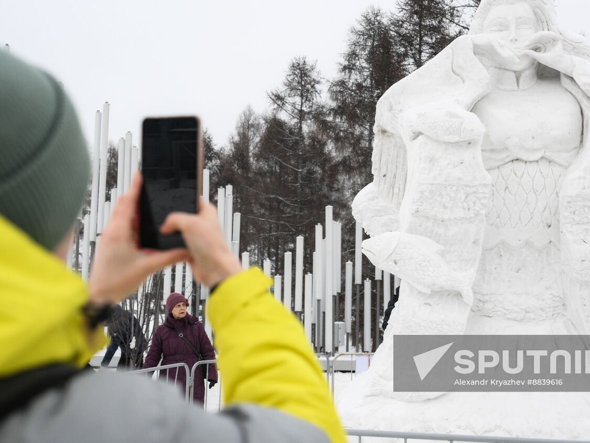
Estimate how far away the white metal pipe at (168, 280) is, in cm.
910.2
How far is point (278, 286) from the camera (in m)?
9.922
